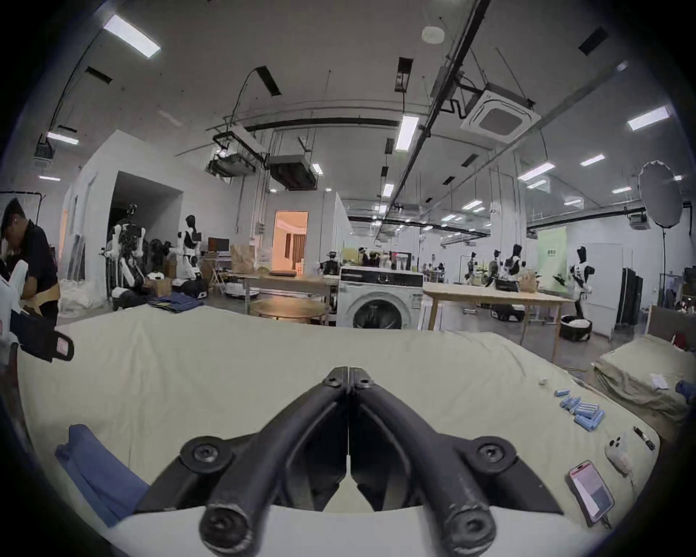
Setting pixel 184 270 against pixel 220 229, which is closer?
pixel 184 270

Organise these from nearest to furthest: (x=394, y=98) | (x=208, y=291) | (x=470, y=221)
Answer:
(x=394, y=98) → (x=208, y=291) → (x=470, y=221)

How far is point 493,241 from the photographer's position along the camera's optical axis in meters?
5.510

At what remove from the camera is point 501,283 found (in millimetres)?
1785

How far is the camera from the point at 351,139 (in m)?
5.995

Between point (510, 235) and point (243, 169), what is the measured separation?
8.299 m

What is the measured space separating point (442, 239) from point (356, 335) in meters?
7.776

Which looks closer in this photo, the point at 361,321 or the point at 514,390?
the point at 514,390

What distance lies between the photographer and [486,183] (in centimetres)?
589.1

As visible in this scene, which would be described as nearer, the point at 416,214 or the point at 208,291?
the point at 208,291

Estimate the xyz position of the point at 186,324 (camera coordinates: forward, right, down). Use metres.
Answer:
(0.695, -0.695, 0.196)

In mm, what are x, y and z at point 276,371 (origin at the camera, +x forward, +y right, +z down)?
(513, -198, 256)

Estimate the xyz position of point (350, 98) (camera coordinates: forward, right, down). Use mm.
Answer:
(3268, 60, -3792)

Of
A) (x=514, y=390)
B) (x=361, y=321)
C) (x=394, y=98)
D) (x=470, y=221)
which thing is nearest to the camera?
(x=514, y=390)

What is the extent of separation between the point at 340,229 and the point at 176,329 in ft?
23.550

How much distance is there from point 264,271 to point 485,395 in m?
1.756

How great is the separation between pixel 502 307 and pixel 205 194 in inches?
296.14

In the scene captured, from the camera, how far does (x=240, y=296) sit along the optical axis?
11.927 feet

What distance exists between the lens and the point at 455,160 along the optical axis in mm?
6379

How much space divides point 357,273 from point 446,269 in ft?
22.809

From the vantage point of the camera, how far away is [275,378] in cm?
47.6

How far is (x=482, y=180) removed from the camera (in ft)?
19.677

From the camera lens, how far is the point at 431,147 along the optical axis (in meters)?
5.866
